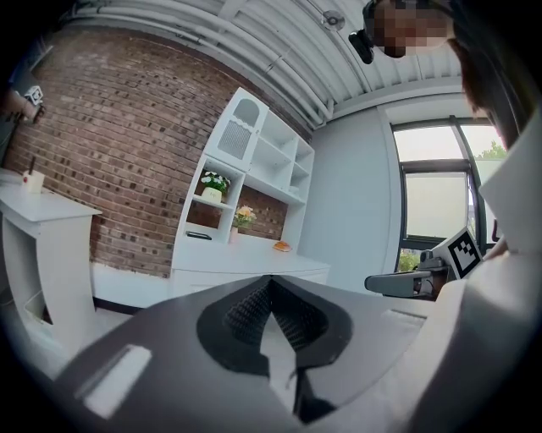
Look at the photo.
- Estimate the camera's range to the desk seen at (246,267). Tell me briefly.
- Around 49cm.
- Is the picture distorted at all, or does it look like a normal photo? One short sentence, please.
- It has strong fisheye distortion, with dark, rounded corners.
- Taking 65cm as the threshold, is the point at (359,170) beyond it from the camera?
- Yes.
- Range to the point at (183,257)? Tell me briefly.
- Roughly 38cm from the viewpoint.
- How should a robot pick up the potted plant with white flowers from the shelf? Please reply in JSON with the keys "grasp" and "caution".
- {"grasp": "Hold the pot around its sides and keep it upright", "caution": "Avoid squeezing the flowers and leaves or bumping the shelf above"}
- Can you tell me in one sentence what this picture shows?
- A wide-angle view of a room with a brick-patterned wall, a white cabinet with shelves and flowers, a large window, and a dark gripper in the foreground, with a person partly visible at the right.
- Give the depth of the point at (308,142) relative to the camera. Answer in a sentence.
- I'd estimate 184cm.
